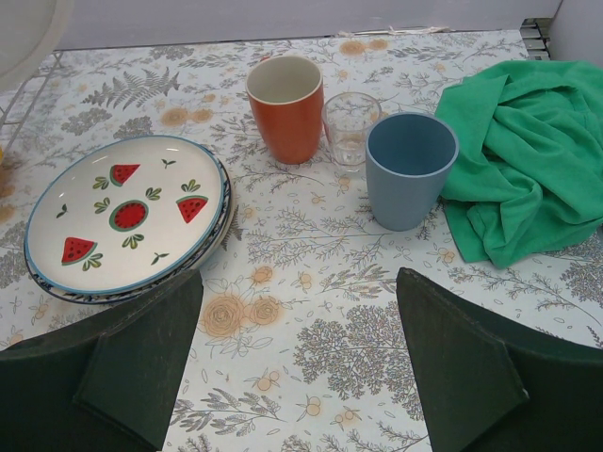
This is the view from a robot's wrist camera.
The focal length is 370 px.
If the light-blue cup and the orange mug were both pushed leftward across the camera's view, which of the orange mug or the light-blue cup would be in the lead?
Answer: the orange mug
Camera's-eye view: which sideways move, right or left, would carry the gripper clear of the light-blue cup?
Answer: left
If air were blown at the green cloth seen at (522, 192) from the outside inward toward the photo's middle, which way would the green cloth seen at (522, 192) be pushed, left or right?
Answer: left
